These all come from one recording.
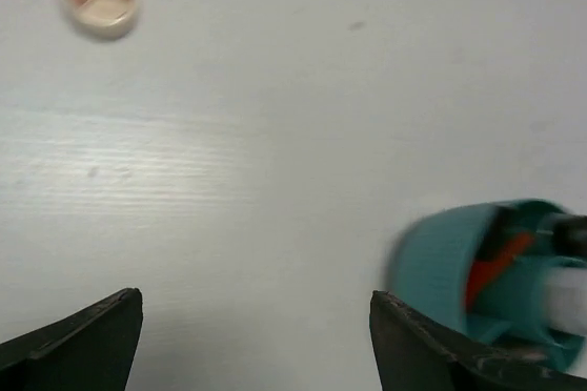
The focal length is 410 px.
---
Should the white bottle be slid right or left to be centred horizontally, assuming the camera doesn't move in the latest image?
left
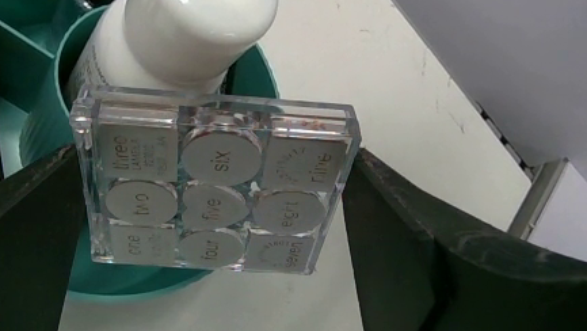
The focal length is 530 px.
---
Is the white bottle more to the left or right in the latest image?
left
